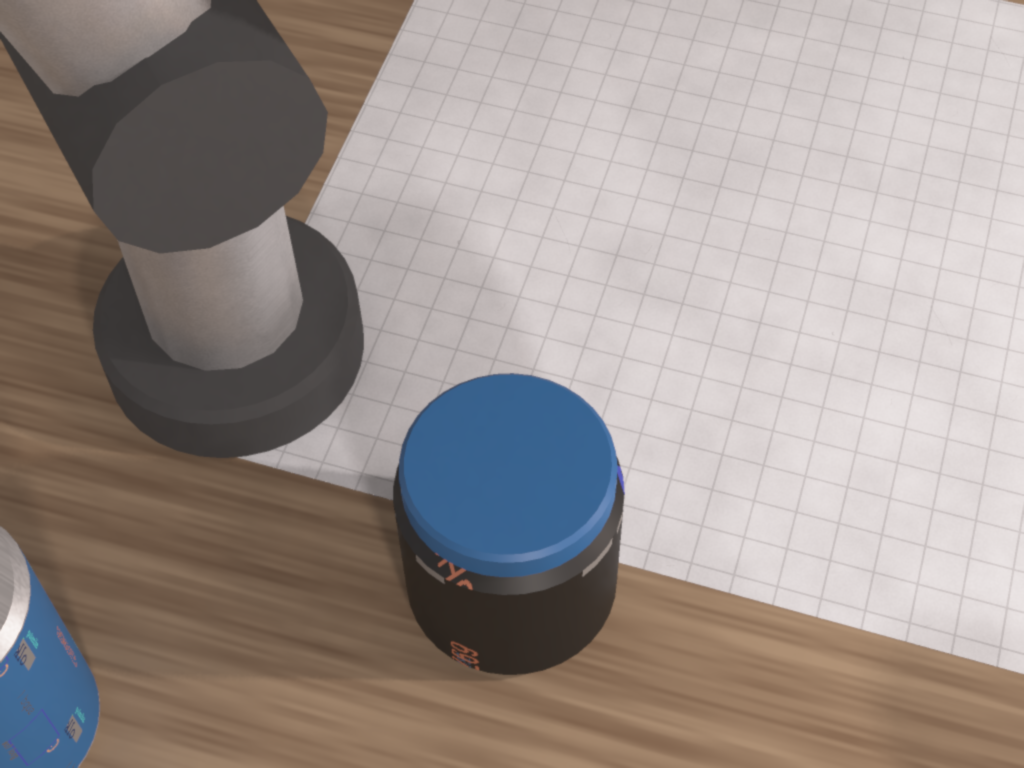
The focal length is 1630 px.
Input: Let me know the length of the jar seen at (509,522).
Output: roughly 0.118 m
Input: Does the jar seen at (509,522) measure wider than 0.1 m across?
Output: no
